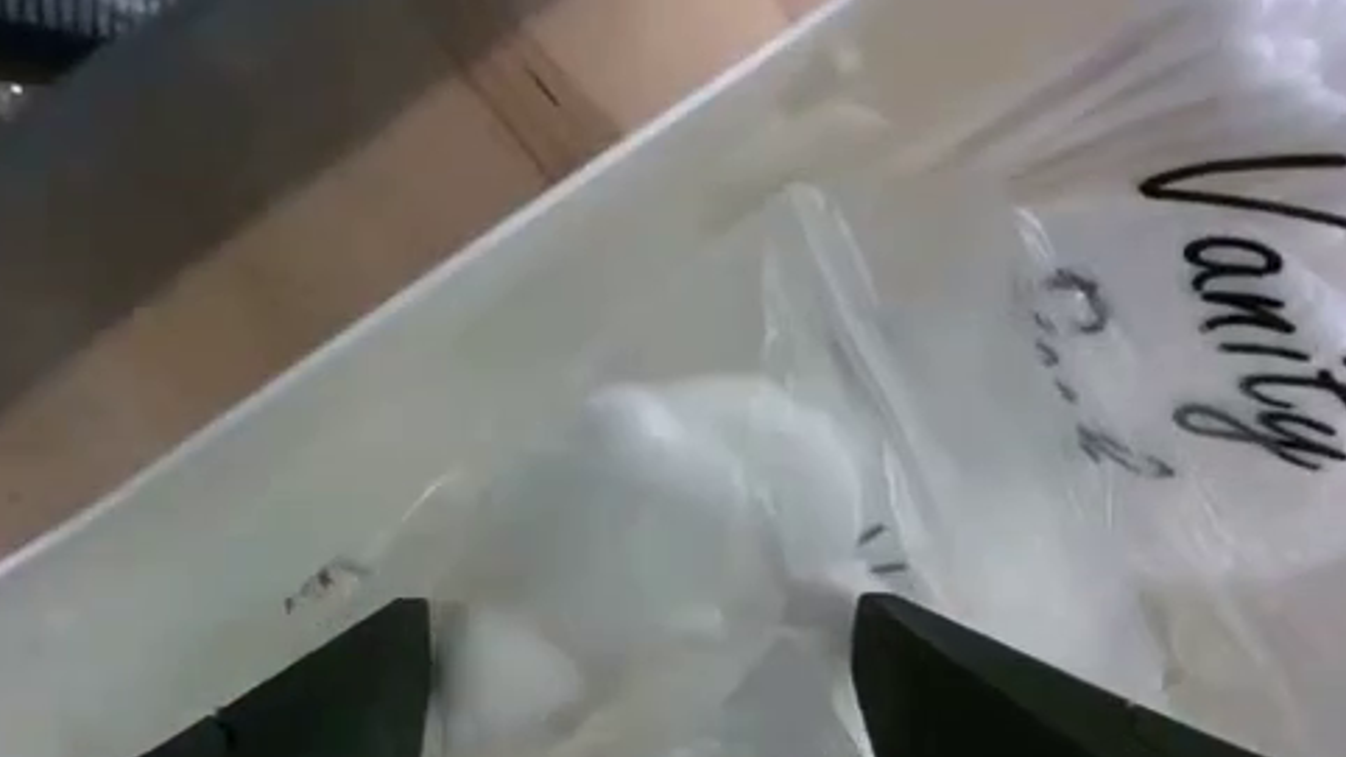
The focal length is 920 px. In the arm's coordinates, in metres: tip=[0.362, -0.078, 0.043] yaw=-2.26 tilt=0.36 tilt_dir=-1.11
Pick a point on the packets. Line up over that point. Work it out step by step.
Packets: pixel (889, 554)
Spot straight below the gripper: (649, 634)
Gap right in the image: about 0.032 m
Gap up in the image: about 0.010 m
Image right, in the arm's axes = (cos(yaw), sin(yaw)) = (cos(-2.26), sin(-2.26)) = (-0.636, -0.772)
Image up, in the arm's axes = (-sin(yaw), cos(yaw)) = (0.772, -0.636)
Move = gap right * image right + gap up * image up = 0.032 * (-0.636, -0.772) + 0.010 * (0.772, -0.636) = (-0.013, -0.031) m
Target = tip + move = (0.362, -0.078) + (-0.013, -0.031) = (0.349, -0.109) m
Distance to move = sqrt((-0.013)^2 + (-0.031)^2) = 0.034 m
Lined up to begin with (within 0.02 m)? 0.034 >= 0.02, so no
